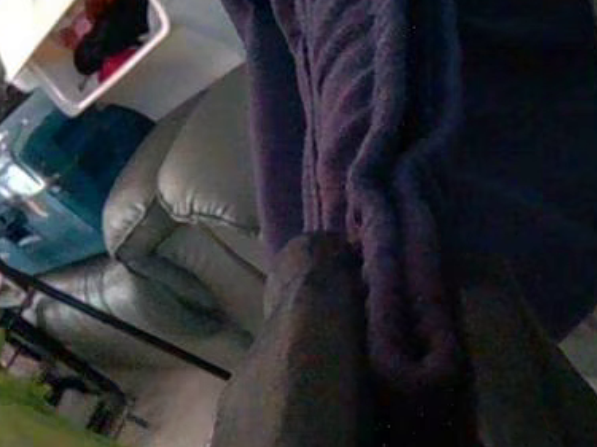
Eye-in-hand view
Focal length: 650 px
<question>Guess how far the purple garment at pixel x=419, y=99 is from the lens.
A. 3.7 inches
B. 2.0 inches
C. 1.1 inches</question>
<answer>A</answer>
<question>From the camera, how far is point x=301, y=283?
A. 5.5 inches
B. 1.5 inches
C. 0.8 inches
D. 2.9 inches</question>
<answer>D</answer>
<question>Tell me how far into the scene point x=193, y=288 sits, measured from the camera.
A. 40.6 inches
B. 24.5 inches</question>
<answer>A</answer>
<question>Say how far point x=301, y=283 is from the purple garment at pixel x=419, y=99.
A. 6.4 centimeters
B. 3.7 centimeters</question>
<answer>B</answer>
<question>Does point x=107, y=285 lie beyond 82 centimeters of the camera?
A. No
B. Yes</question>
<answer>B</answer>
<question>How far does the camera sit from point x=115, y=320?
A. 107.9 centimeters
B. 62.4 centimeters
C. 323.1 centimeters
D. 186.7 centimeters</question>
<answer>A</answer>
